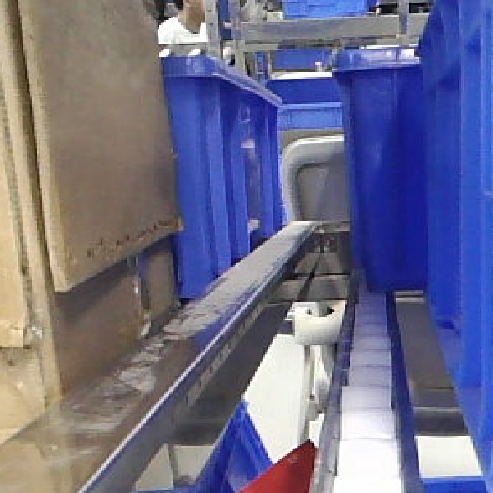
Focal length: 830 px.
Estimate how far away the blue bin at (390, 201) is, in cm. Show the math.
Real size ≈ 16.9 cm
Opposite edges: (375, 49), (400, 289)
Apparent size = √((400 − 375)² + (289 − 49)²) = 241 px
Distance = focal length × real size / apparent size = 830 × 16.9 / 241 = 58.2 cm
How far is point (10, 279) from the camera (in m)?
0.29
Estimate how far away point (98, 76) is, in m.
0.38
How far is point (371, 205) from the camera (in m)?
0.61
